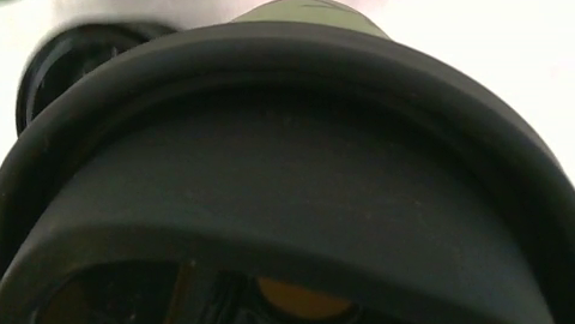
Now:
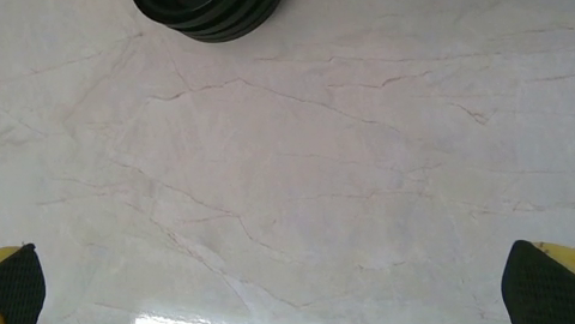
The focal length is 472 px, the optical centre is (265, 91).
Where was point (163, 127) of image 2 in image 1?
hidden
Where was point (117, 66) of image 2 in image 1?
hidden
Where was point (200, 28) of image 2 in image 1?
hidden
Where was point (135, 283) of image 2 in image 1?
out of view
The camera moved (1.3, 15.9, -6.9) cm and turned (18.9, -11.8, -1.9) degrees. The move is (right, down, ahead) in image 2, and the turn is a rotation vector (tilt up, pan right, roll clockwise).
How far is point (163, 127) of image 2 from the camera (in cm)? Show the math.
Match in image 1: hidden, so can't triangulate
Depth ~ 31.7 cm
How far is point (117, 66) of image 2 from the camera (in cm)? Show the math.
Match in image 1: hidden, so can't triangulate
Depth ~ 33.6 cm
